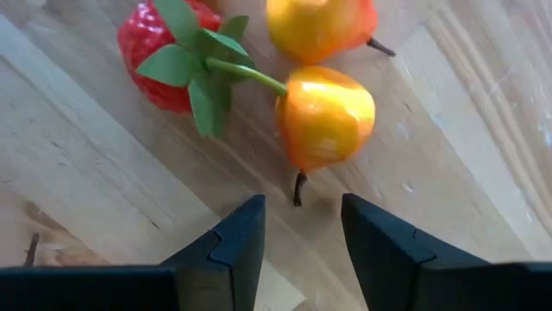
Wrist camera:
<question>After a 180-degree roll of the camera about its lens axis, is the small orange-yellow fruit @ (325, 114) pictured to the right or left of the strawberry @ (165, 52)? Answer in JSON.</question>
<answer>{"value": "left"}</answer>
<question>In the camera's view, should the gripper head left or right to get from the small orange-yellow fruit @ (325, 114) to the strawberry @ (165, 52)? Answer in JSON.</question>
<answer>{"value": "left"}</answer>
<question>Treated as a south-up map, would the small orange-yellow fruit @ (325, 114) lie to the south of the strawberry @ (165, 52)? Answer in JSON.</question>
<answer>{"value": "no"}</answer>
